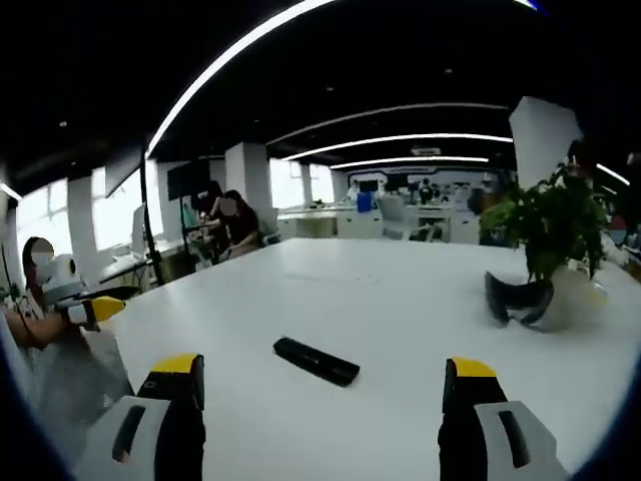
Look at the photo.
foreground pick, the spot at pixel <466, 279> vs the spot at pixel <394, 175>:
the spot at pixel <466, 279>
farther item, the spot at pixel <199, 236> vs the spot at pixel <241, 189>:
the spot at pixel <241, 189>
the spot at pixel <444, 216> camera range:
2.44 m
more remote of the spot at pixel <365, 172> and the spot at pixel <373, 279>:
the spot at pixel <365, 172>
